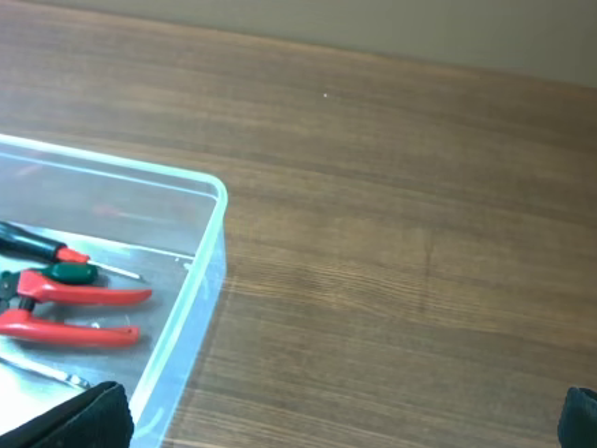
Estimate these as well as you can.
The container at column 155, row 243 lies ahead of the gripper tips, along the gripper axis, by 28 centimeters.
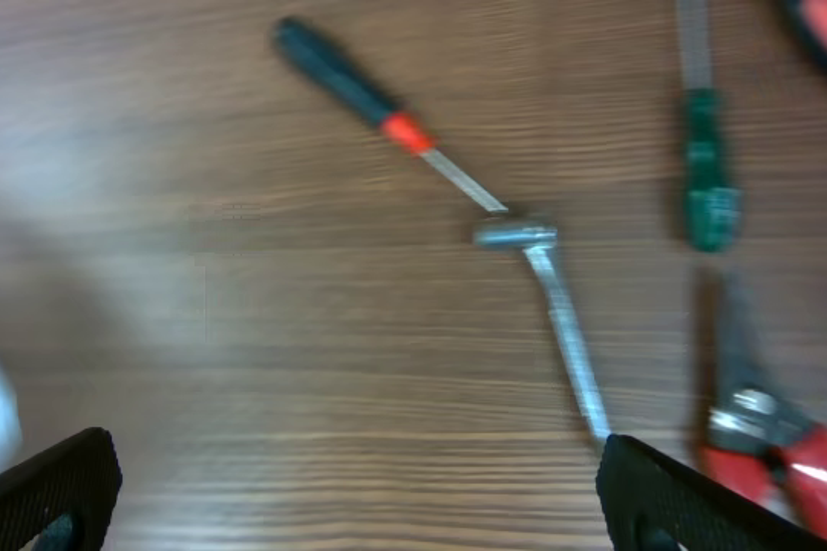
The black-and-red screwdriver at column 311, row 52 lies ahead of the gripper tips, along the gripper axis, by 19 centimeters.
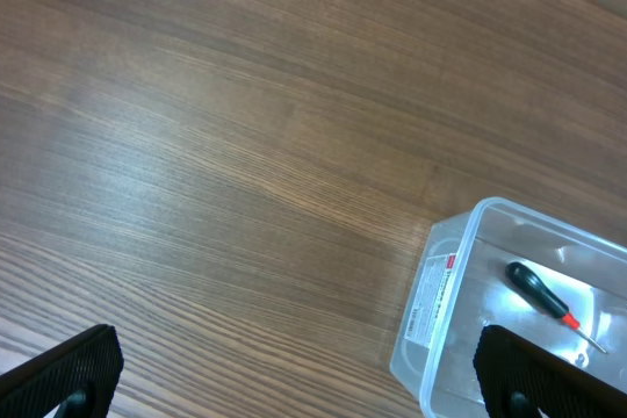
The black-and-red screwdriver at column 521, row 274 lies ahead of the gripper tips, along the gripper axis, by 25 centimeters.
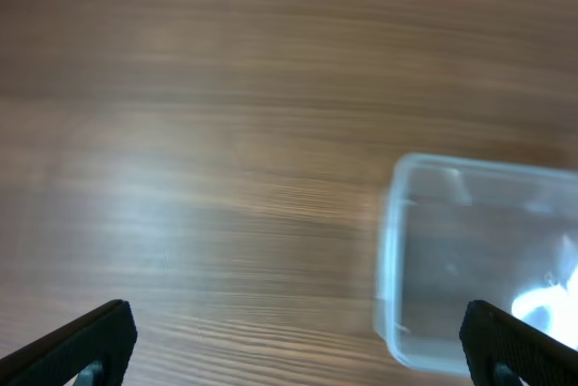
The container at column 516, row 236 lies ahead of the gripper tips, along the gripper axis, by 28 centimeters.
